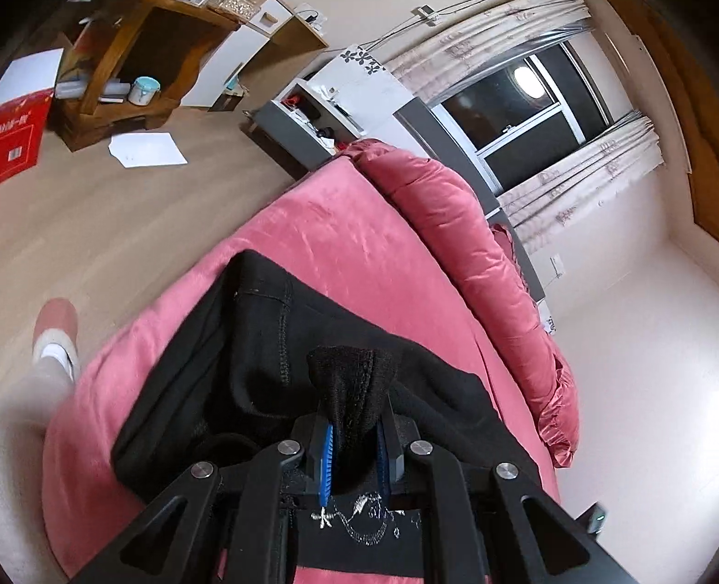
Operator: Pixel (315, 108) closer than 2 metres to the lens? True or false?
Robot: true
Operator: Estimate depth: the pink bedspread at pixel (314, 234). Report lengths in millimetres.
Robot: 336
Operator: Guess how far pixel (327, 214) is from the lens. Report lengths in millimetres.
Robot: 400
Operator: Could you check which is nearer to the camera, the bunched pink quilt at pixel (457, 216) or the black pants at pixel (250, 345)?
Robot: black pants
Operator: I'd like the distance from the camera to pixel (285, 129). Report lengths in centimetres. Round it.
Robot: 137
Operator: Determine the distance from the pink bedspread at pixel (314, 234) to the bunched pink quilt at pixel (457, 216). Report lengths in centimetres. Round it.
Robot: 51
